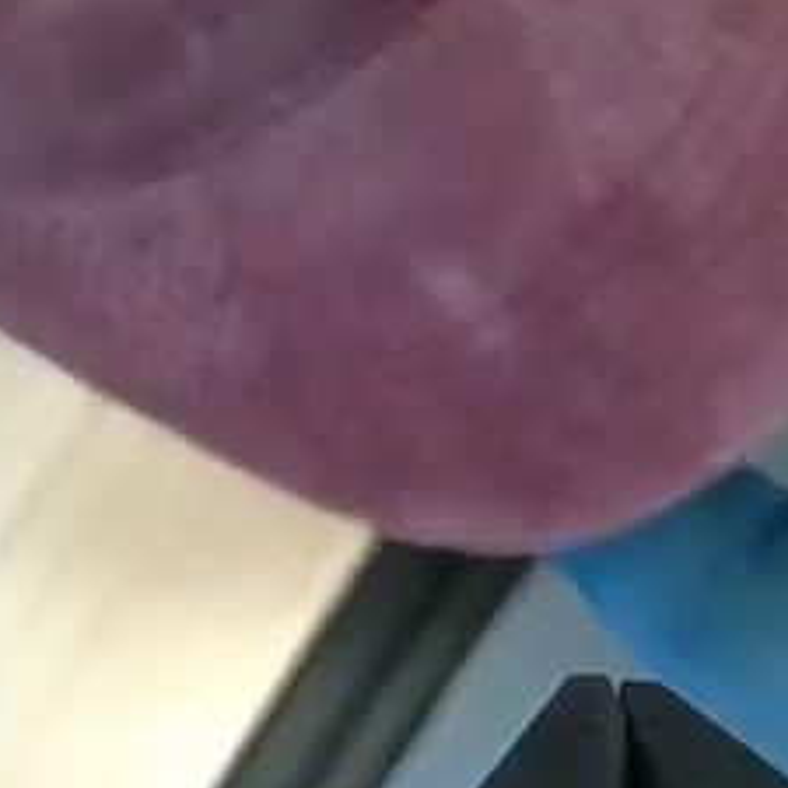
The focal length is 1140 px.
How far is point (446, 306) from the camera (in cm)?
15.8
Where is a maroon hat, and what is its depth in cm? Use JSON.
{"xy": [439, 183], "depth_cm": 15.0}
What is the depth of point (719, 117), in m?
0.154
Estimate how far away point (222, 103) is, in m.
0.142
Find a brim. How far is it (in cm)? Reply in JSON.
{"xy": [488, 292], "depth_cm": 15.7}
